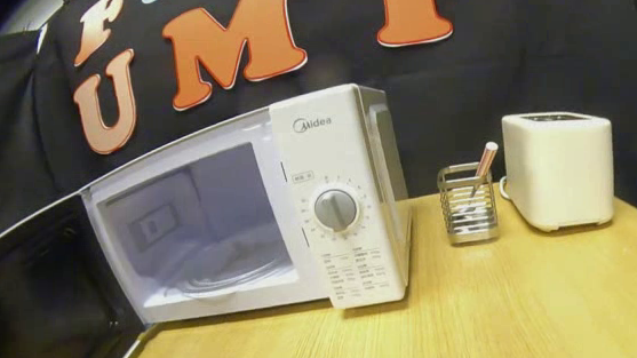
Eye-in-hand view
Which of the surface at <417, 288> or the surface at <417, 326> is the shorter distance from the camera?
Answer: surface at <417, 326>
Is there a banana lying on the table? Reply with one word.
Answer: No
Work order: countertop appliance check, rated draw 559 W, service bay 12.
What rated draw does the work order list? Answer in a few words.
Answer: 559 W
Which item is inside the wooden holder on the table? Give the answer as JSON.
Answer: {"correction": "the holder is metal wire, not wooden", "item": "a pen-like stick"}
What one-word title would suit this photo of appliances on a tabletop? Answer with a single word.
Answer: Kitchenette
